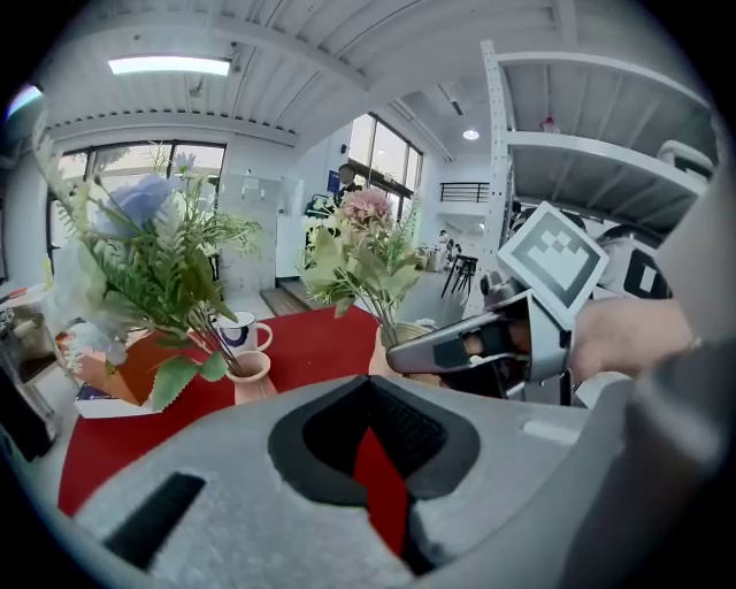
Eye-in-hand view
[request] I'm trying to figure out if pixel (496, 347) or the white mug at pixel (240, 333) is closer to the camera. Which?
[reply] pixel (496, 347)
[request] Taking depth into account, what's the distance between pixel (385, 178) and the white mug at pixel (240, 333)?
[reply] 558.5 centimeters
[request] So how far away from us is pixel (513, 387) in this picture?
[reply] 10.1 centimeters
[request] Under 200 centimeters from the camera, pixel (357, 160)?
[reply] no
